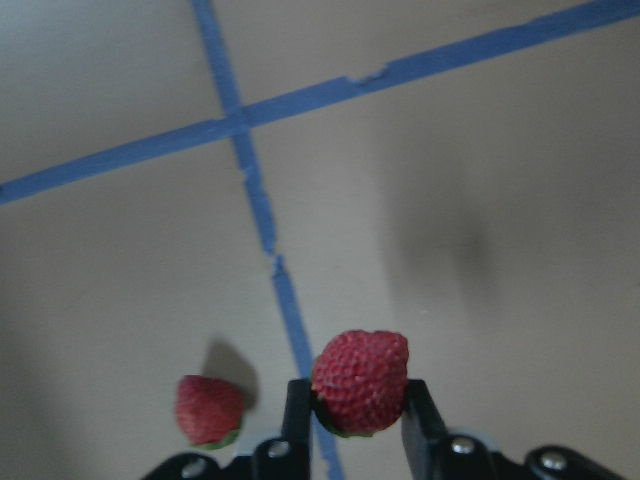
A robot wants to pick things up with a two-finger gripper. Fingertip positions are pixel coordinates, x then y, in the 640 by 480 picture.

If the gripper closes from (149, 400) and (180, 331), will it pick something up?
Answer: No

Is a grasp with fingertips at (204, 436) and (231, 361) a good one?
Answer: Yes

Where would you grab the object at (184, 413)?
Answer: [[161, 386], [276, 414]]

